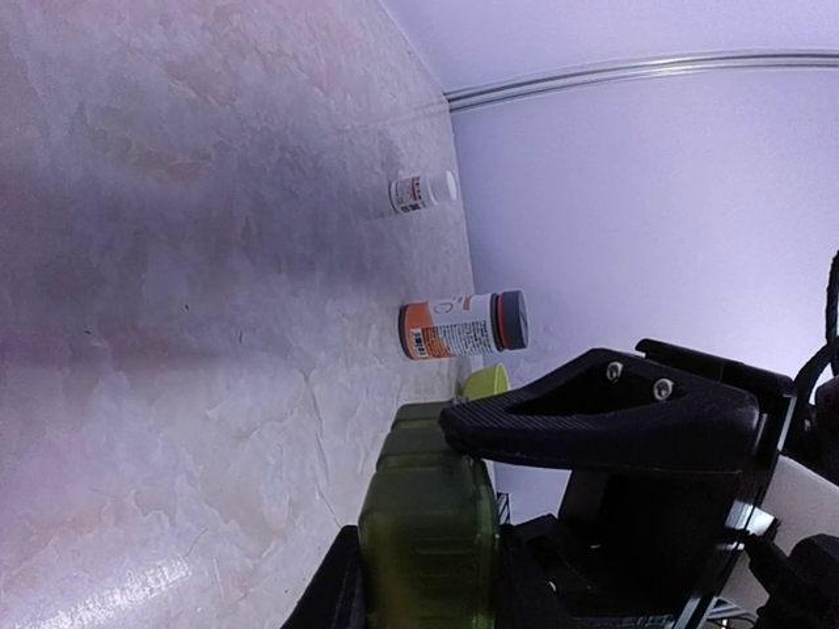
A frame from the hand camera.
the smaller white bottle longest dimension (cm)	6
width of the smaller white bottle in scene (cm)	3
